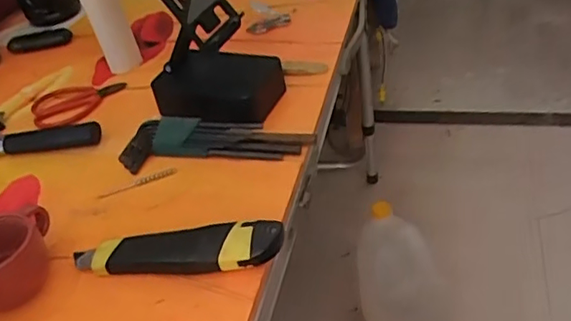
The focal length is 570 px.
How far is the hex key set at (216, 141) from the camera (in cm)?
53.7
